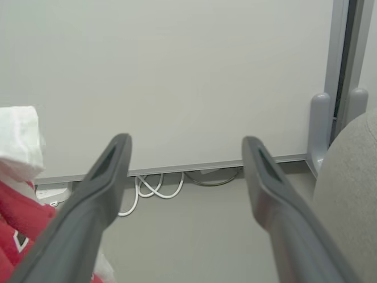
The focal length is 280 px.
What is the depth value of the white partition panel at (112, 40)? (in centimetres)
54.0 centimetres
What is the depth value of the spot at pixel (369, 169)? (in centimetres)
28.9 centimetres
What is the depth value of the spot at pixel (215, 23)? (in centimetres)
51.6 centimetres
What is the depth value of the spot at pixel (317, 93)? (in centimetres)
59.5 centimetres
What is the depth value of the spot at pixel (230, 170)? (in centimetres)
78.7 centimetres
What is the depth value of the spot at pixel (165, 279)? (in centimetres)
56.1 centimetres
